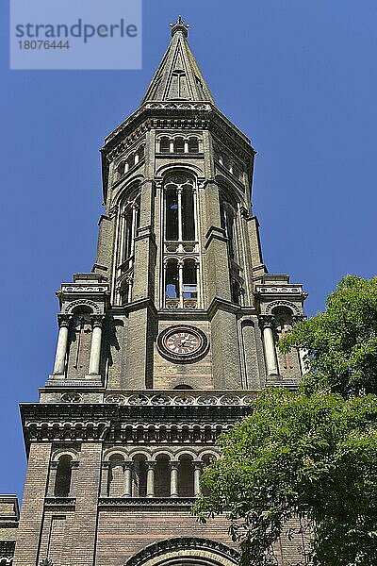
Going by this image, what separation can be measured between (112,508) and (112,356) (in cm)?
945

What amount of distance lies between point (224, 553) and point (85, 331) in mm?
13074

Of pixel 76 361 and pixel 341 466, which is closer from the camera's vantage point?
pixel 341 466

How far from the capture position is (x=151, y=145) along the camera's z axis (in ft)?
159

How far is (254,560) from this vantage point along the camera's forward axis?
19.3 m

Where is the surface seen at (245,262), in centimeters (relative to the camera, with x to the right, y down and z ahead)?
(305, -108, 4328)

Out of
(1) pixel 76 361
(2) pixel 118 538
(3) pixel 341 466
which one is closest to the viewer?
(3) pixel 341 466

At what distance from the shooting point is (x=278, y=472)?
715 inches

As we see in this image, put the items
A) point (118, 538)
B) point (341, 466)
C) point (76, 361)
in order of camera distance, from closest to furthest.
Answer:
point (341, 466)
point (118, 538)
point (76, 361)

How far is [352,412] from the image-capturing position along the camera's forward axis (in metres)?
18.4

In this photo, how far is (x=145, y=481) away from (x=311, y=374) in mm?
9928

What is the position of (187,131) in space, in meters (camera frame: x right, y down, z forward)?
(-0.09, -9.32, 49.81)

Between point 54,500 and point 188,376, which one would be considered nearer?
point 54,500

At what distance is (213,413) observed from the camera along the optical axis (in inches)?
1201

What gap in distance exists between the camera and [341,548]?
56.3ft

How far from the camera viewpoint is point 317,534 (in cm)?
1839

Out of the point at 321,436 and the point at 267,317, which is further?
the point at 267,317

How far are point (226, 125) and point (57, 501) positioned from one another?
3074 centimetres

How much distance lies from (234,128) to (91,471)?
30189 millimetres

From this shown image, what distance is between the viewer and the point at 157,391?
31828mm

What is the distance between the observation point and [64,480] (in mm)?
28922

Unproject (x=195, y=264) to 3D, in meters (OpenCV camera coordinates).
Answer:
(0.37, -0.95, 42.00)

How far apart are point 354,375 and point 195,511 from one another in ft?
17.1
